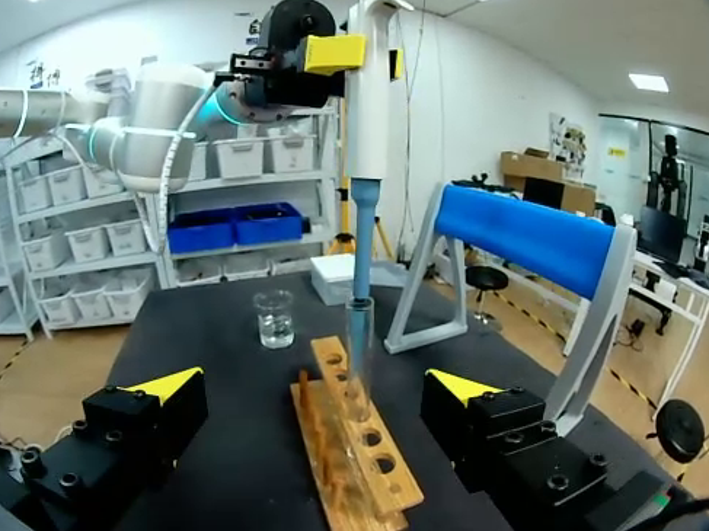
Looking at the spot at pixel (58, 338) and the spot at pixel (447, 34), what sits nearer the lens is the spot at pixel (58, 338).
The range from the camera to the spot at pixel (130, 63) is 4.9 ft.
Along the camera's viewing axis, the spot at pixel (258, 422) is 1.1 ft out.
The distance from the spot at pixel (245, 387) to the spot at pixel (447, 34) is 11.2 ft.
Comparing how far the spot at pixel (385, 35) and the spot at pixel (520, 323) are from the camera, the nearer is the spot at pixel (385, 35).
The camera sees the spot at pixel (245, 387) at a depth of 1.3 ft.
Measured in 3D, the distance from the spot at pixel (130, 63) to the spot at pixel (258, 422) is 8.6 ft.
